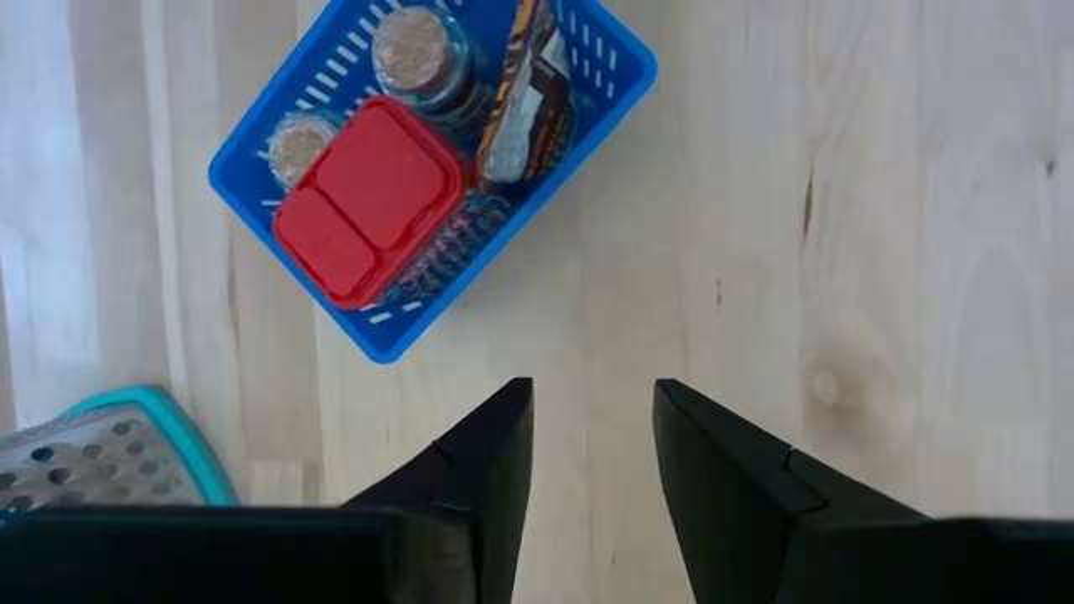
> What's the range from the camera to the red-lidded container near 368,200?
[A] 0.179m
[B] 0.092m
A
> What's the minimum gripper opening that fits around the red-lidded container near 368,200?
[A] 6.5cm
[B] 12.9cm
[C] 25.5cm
A
